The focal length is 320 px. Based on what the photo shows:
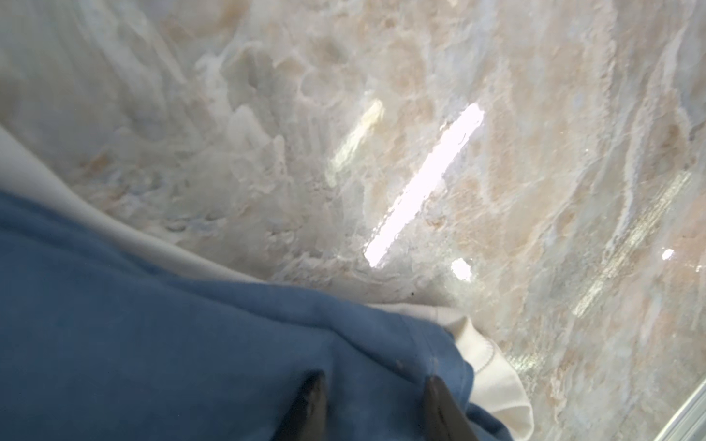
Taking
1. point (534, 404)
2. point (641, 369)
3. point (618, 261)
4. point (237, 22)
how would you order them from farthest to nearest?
point (641, 369)
point (534, 404)
point (618, 261)
point (237, 22)

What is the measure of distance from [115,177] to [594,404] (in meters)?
0.25

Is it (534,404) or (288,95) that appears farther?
(534,404)

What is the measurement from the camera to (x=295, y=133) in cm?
8.6

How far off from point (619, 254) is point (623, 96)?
69 millimetres

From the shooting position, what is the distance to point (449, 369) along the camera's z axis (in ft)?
0.35

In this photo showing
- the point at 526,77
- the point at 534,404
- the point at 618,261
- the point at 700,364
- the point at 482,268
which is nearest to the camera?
the point at 526,77

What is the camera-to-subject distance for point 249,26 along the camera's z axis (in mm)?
74

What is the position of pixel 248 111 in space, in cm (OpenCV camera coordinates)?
(-2.5, -2.5, 8.1)

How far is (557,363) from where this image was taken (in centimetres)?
16.0

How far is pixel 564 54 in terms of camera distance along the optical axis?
0.314 ft

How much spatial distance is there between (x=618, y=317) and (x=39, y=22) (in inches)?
9.22

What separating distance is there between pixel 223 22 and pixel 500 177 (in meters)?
0.09

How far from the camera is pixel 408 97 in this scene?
0.293 ft

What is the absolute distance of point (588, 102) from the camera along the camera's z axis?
105 mm

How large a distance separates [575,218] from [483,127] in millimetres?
61

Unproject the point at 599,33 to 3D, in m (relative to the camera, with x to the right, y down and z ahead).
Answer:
(0.080, -0.057, 0.096)

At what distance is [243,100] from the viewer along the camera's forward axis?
3.15 inches

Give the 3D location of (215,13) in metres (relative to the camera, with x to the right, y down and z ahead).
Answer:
(-0.030, -0.043, 0.072)

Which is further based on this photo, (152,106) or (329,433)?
(329,433)

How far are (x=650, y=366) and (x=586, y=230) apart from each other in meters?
0.13

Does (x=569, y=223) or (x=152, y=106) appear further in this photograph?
(x=569, y=223)

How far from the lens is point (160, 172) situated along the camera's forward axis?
0.08 metres
